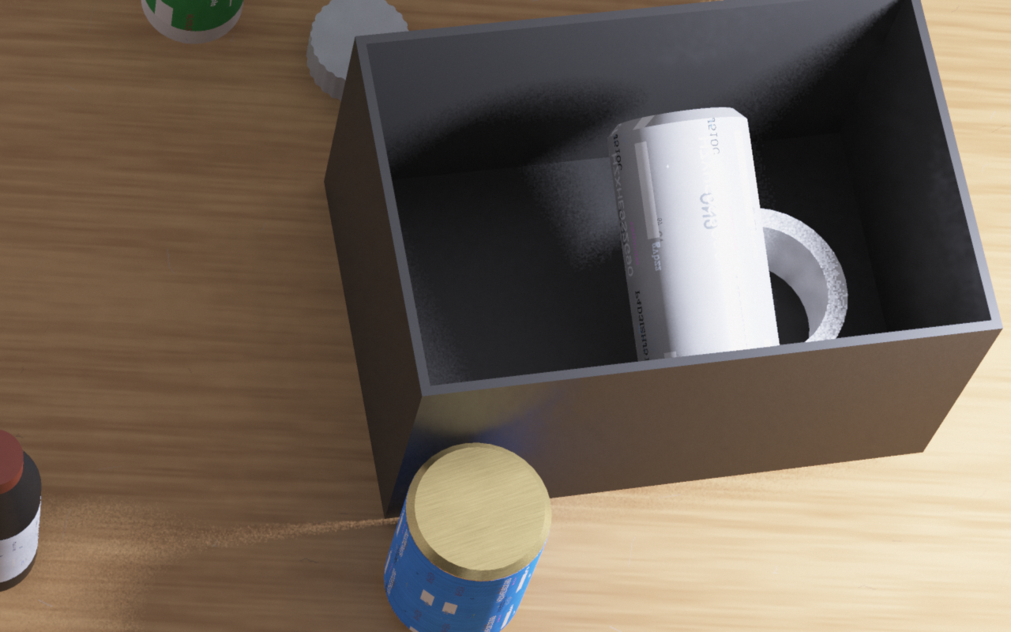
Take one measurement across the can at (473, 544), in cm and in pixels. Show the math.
Physical size ≈ 7.2 cm
Edges: (399, 521), (535, 564)
Size in pixels = √((535 − 399)² + (564 − 521)²) = 143 px
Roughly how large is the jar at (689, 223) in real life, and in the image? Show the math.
Physical size ≈ 12.5 cm
Edges: (674, 112), (708, 352)
Size in pixels = √((708 − 674)² + (352 − 112)²) = 242 px
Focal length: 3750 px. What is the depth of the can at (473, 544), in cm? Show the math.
Depth = focal length × physical size / size in pixels = 3750 × 7.2 / 143 = 188.8 cm
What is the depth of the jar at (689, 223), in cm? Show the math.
Depth = focal length × physical size / size in pixels = 3750 × 12.5 / 242 = 193.7 cm
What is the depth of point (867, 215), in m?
2.082
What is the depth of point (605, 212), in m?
2.076
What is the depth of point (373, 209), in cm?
191.4
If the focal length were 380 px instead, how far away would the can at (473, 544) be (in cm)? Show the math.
Depth = focal length × physical size / size in pixels = 380 × 7.2 / 143 = 19.1 cm
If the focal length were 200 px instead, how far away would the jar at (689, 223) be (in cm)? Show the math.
Depth = focal length × physical size / size in pixels = 200 × 12.5 / 242 = 10.3 cm
